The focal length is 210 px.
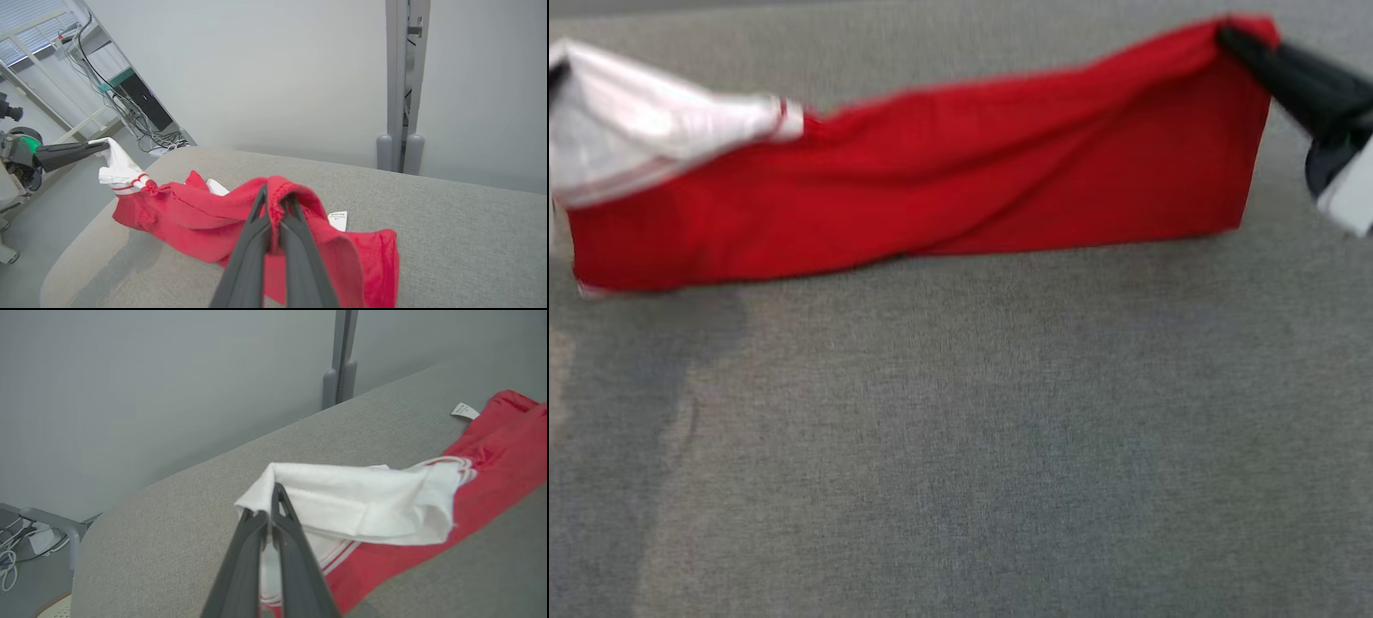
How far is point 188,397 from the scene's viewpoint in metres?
0.485

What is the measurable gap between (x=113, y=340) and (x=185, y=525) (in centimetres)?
33.7

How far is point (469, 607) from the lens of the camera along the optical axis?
190 millimetres

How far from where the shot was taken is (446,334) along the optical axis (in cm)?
61.6

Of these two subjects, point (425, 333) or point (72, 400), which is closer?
point (72, 400)

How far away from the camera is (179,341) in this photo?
1.278 ft

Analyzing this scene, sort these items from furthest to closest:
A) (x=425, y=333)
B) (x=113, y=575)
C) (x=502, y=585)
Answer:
(x=425, y=333), (x=113, y=575), (x=502, y=585)

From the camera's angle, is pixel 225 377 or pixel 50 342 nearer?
pixel 50 342

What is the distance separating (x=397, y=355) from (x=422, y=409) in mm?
393

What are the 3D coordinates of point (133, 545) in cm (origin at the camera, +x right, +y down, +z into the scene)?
(-19.9, 12.5, 29.8)

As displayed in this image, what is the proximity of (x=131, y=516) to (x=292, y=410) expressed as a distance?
19.06 inches

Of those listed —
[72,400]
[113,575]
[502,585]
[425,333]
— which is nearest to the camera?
[502,585]

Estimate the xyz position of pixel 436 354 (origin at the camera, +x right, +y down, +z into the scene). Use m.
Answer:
(0.543, -0.346, 0.674)

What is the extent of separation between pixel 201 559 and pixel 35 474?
0.535m

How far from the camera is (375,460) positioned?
298mm

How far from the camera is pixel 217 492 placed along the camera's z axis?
322 mm

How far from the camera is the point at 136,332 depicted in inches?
13.91

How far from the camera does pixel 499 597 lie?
0.190 metres

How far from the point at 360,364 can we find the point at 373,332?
0.092m

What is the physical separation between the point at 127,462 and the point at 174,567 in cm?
41.9

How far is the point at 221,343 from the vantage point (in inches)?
16.51

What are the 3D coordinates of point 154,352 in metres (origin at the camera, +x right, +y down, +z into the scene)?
(-0.220, -0.199, 0.388)

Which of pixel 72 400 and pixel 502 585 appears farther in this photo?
pixel 72 400
